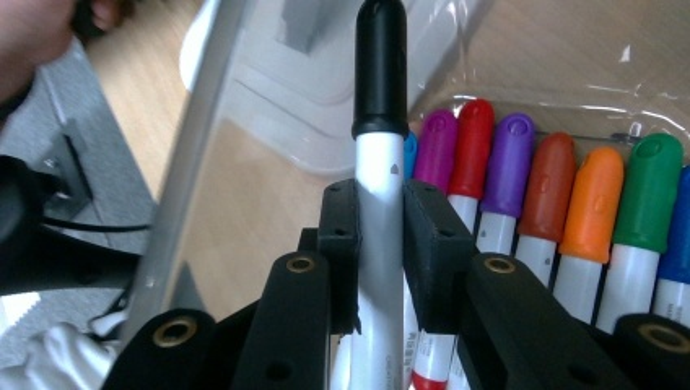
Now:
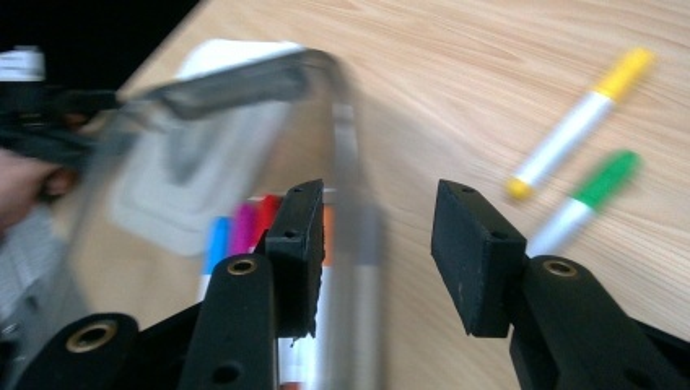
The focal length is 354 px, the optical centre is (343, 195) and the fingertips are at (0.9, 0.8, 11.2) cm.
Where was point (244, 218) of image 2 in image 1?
[438, 137]
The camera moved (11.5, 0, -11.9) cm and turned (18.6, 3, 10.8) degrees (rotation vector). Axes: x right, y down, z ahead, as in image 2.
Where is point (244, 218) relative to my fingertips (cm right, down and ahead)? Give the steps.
In image 1: (438, 137)
Lens distortion: small
With the camera's turn undone = (438, 137) rotated by (-18.6, -3, -10.8) degrees = (416, 237)
Shift in x = 416 - 244 = 172 px
Pixels from centre = 416 - 343 = 73 px
Depth = (focal length × move right - pixels from centre × move ahead) / shift = (354 × 11.5 - 73 × (-11.9)) / 172 = (4071 - (-868.7)) / 172 = 4939.7 / 172 = 28.7 cm
Right of the camera = (x - centre x) × depth / focal length = (244 - 343) × 28.7 / 354 = -8.0 cm
Down from the camera = (y - centre y) × depth / focal length = (218 - 195) × 28.7 / 354 = 1.9 cm
Offset = (right, down, depth) - fingertips = (-8.0, 1.9, 28.7) - (0.9, 0.8, 11.2) = (-8.9, 1.1, 17.5) cm
Is that point where the fingertips would close? no
